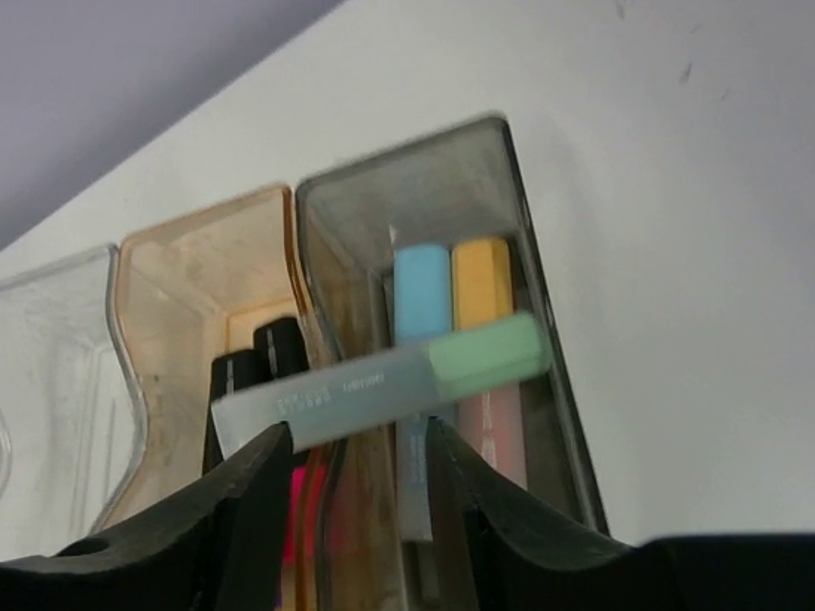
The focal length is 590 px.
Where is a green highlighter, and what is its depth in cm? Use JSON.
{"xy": [384, 379], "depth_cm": 19.2}
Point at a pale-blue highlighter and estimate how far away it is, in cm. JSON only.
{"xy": [423, 280], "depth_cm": 23.0}
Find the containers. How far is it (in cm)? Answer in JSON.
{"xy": [146, 367], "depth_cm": 23.6}
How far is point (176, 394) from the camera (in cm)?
24.7
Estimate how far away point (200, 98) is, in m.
0.378
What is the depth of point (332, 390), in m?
0.190
